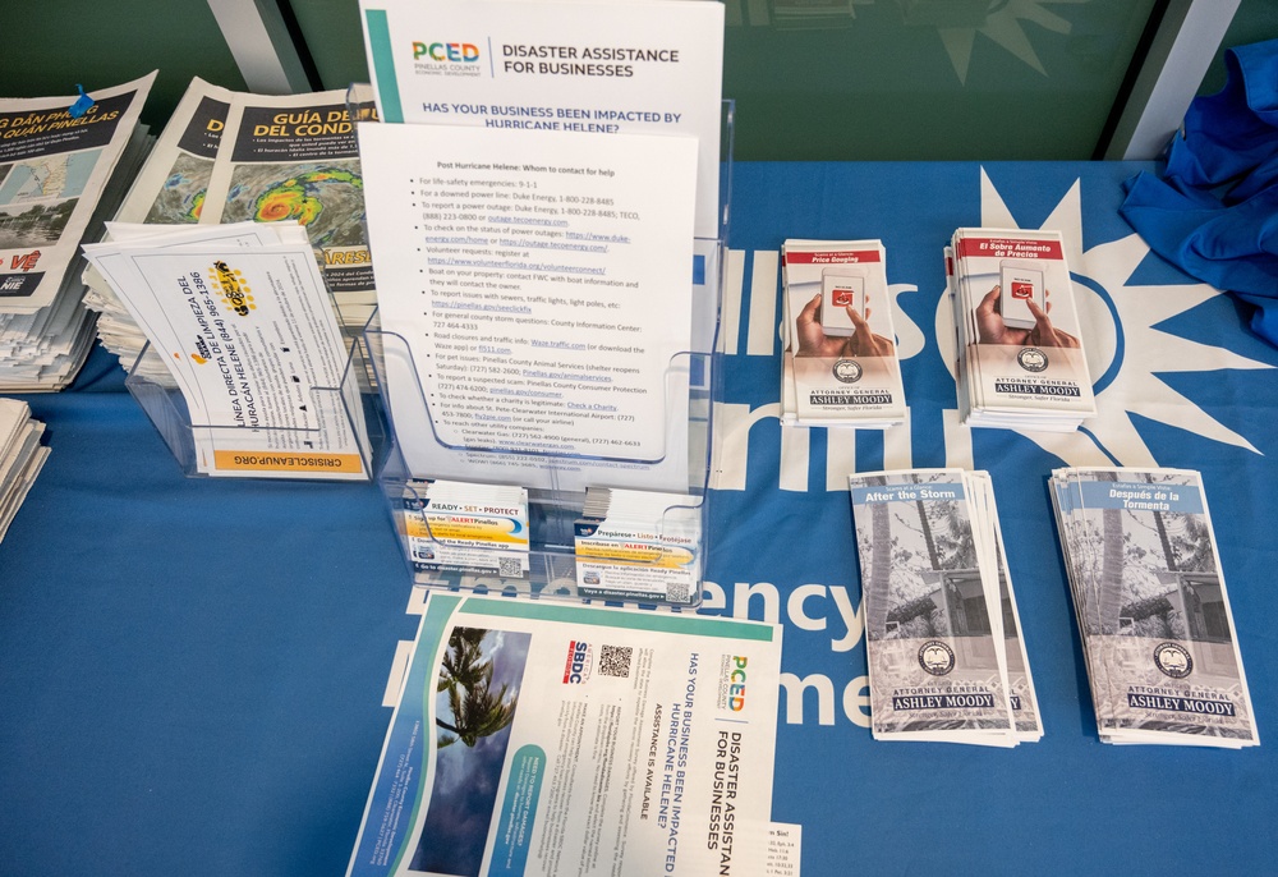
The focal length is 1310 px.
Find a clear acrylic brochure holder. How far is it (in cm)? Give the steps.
Location: (551, 468)
Endpoints: (401, 541), (716, 341)
Size in the image = sqrt((716 - 401)**2 + (541 - 341)**2) = 373 px
Physical size ~ 25.0 cm
Distance = focal length * physical size / size in the image = 1310 * 25.0 / 373 = 87.8 cm
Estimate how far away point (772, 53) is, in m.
1.150
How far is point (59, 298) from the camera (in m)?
1.011
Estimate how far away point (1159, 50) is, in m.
1.110
